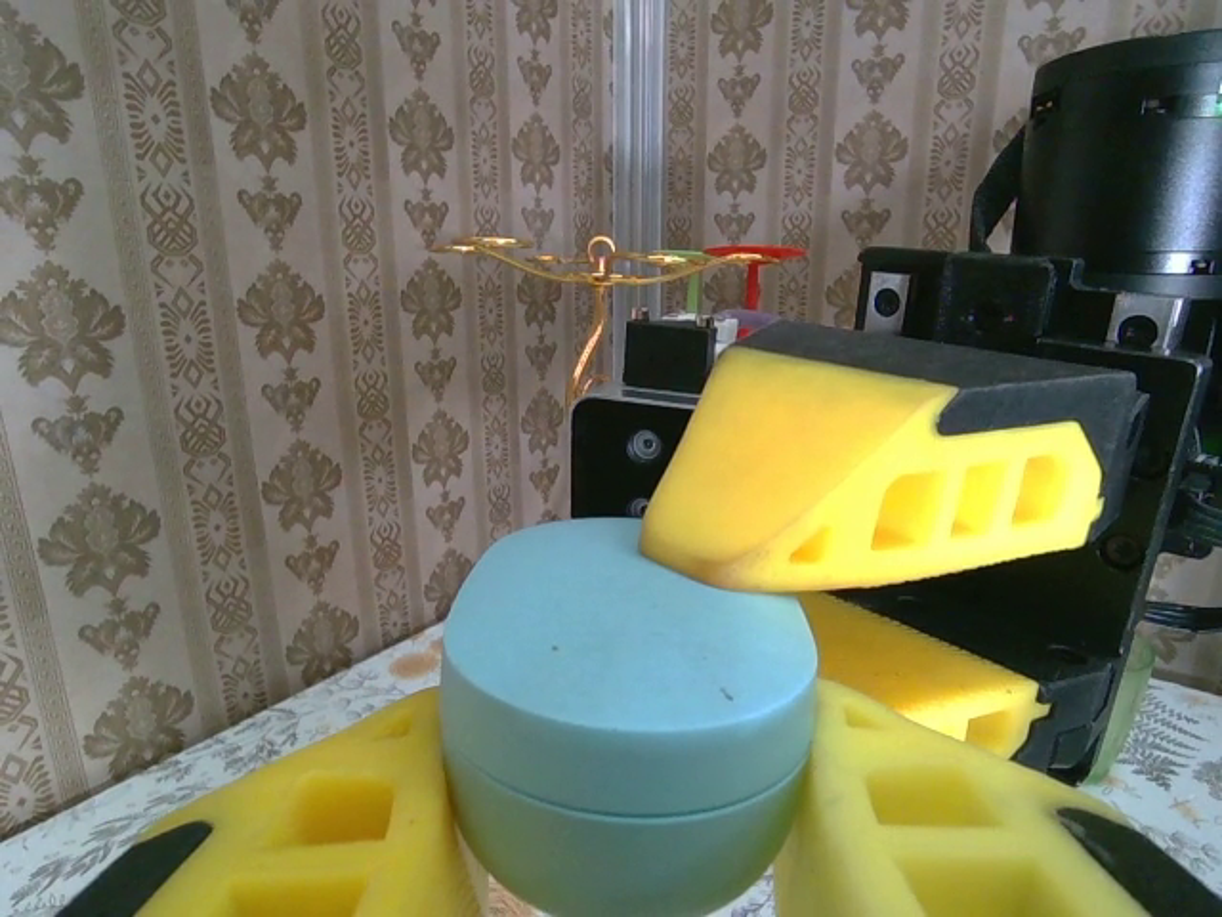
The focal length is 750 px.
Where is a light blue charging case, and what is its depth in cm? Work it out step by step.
Location: (631, 702)
Edges: (442, 718), (814, 718)
Size in the image = 814 − 442 = 372 px
Real size ≈ 3.5 cm
Distance = focal length × real size / size in the image = 750 × 3.5 / 372 = 7.1 cm
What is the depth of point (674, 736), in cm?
6.1
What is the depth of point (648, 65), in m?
0.802
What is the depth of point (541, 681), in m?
0.067
